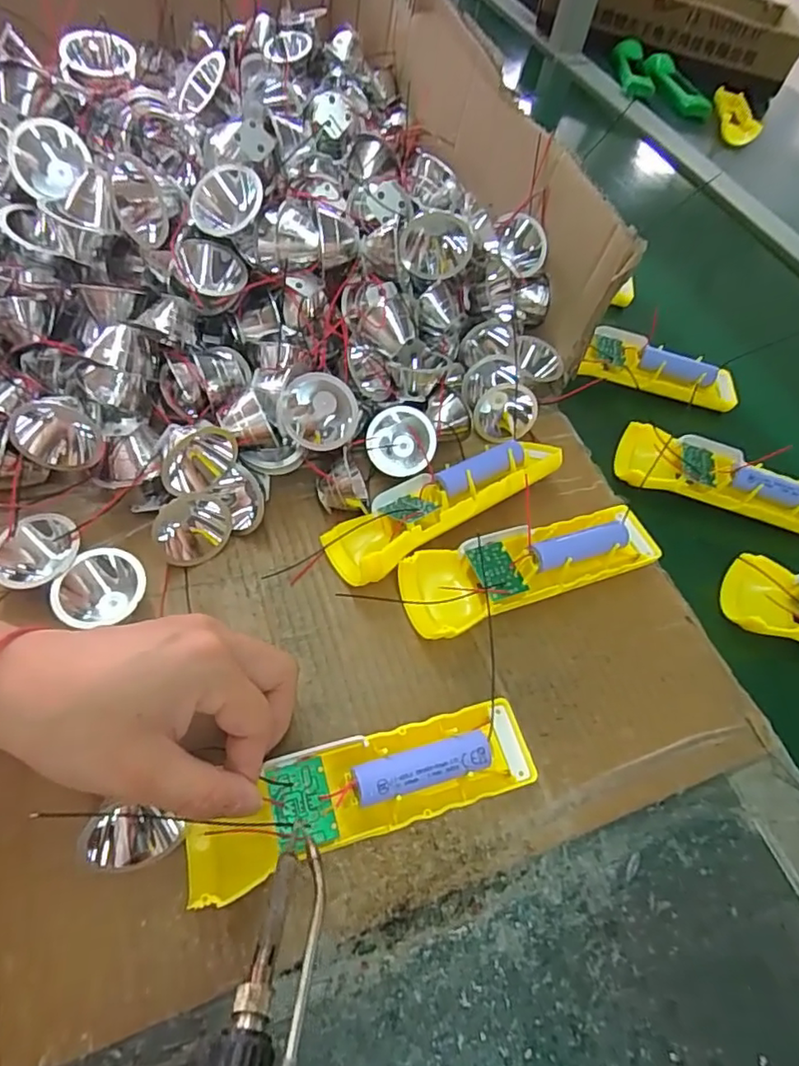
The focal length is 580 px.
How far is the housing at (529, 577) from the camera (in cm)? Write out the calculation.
Edge pixels: (404, 610), (640, 521)
Real size ≈ 14.6 cm
Size in the image = √((640 − 404)² + (610 − 521)²) = 252 px
Depth = focal length × real size ÷ size in the image = 580 × 14.6 ÷ 252 = 33.6 cm
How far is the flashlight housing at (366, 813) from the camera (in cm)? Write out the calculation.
Edge pixels: (186, 857), (519, 725)
Real size ≈ 16.0 cm
Size in the image = √((519 − 186)² + (857 − 725)²) = 358 px
Depth = focal length × real size ÷ size in the image = 580 × 16.0 ÷ 358 = 25.9 cm
